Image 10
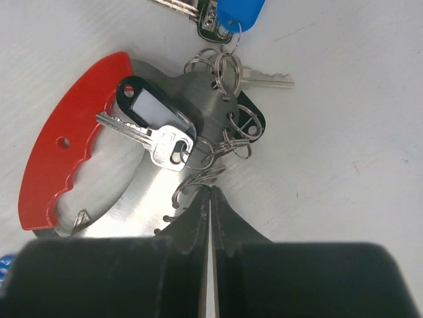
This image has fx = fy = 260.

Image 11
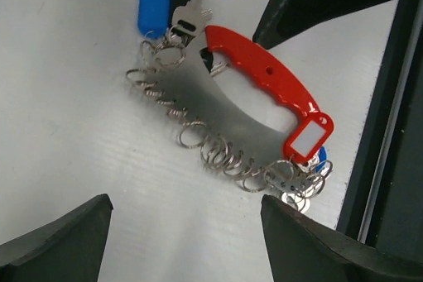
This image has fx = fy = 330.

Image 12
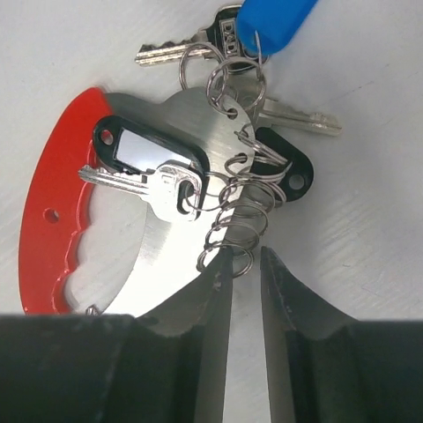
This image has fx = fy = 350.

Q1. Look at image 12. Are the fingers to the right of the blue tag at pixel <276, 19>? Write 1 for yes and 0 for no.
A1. 0

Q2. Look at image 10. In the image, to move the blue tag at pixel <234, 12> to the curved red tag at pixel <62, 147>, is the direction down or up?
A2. Down

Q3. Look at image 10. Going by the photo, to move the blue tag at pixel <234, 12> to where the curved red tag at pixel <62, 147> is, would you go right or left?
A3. Left

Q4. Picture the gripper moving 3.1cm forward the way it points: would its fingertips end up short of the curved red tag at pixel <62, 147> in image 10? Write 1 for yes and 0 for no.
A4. 0

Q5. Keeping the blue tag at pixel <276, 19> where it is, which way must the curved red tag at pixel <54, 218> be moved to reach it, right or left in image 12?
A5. Right

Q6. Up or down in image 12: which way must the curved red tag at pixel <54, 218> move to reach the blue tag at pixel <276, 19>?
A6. Up

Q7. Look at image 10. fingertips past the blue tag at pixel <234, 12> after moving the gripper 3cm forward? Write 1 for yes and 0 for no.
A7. 0

